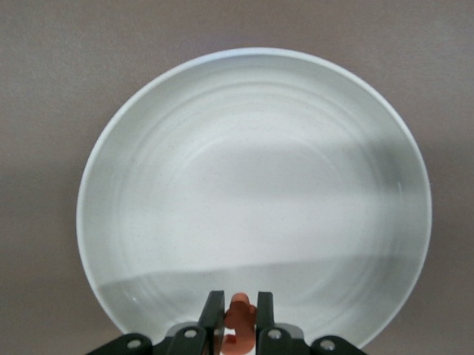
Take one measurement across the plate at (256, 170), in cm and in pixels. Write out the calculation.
Physical size ≈ 18.9 cm
Edge pixels: (79, 192), (430, 199)
Size in pixels = √((430 - 79)² + (199 - 192)²) = 351 px
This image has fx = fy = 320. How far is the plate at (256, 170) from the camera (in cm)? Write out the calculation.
Depth = focal length · physical size / size in pixels = 320 · 18.9 / 351 = 17.2 cm
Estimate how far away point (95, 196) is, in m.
0.167
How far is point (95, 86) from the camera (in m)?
0.173
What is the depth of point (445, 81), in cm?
18.8
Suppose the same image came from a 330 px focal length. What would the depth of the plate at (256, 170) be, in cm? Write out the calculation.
Depth = focal length · physical size / size in pixels = 330 · 18.9 / 351 = 17.8 cm
